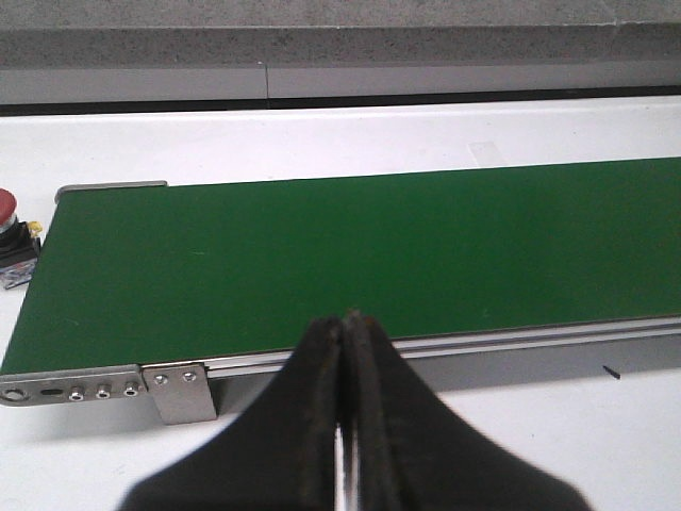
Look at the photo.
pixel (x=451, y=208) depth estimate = 38.8cm.
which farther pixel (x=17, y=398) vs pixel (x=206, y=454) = Pixel (x=17, y=398).
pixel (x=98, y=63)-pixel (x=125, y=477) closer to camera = Pixel (x=125, y=477).
